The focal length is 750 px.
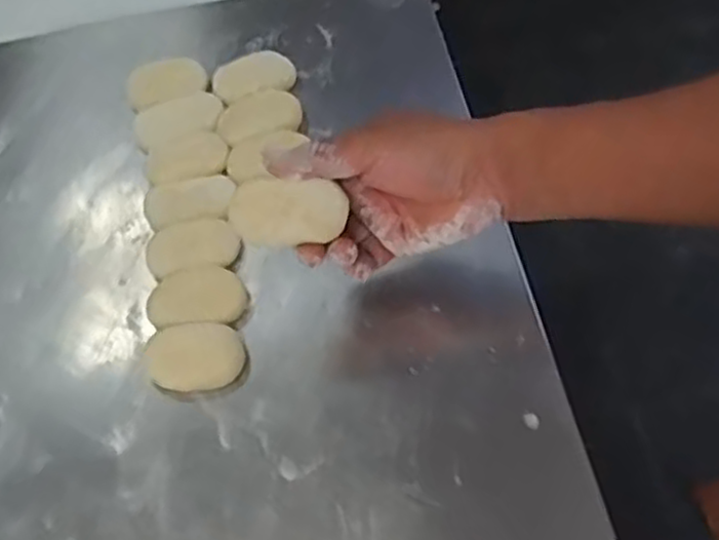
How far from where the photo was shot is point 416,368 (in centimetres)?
50.8

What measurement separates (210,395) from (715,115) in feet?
1.164

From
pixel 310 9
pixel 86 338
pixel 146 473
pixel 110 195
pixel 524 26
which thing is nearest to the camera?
pixel 146 473

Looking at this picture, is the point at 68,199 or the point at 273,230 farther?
the point at 68,199

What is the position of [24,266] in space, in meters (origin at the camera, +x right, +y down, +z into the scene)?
(-0.248, -0.003, 0.574)

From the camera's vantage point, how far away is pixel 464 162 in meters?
0.430

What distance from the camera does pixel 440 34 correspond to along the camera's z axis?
665 mm

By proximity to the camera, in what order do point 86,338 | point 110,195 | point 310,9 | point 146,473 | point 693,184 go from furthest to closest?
point 310,9 → point 110,195 → point 86,338 → point 146,473 → point 693,184

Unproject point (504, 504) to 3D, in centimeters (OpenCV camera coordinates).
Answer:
(8.9, 14.4, 46.0)

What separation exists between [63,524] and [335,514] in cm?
17.0

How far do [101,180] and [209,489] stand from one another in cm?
27.0

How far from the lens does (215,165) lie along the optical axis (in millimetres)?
592

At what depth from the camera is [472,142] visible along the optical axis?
1.406ft

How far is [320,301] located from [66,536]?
0.712ft

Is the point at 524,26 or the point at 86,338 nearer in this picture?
the point at 86,338

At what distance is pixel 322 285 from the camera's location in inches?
21.16

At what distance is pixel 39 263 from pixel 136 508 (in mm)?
207

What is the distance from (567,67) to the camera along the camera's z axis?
2.166 metres

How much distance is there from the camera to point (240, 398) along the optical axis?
51.0cm

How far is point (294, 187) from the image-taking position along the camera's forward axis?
0.446m

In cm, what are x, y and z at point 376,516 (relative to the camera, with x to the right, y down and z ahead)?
(1.1, 15.2, 46.4)

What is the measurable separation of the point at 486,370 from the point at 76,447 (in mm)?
273
